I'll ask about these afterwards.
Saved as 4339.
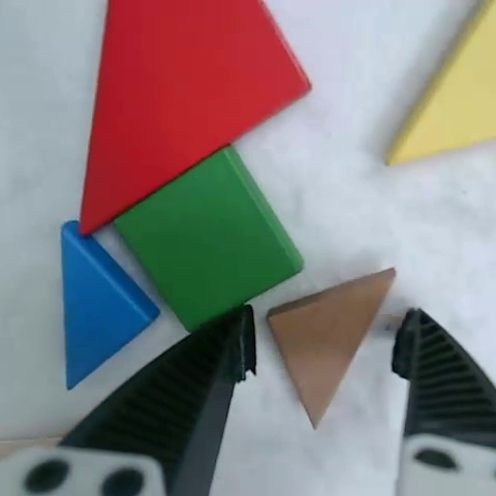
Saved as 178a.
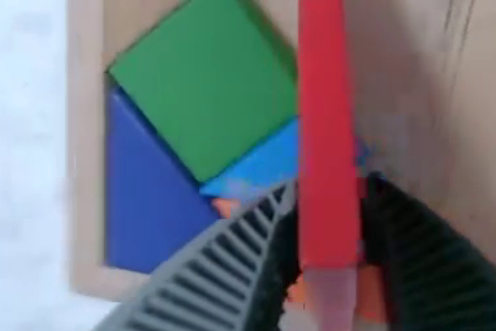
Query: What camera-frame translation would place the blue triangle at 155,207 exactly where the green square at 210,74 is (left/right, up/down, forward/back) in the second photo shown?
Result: Right by 1.7 centimetres / up by 3.4 centimetres / back by 1.3 centimetres.
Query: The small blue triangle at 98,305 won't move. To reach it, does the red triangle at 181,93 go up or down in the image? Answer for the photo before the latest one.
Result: Down.
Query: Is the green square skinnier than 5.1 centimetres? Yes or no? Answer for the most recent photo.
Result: Yes.
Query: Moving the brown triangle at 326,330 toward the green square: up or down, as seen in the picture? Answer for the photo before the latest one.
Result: Up.
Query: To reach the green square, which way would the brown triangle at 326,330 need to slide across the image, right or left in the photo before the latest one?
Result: Left.
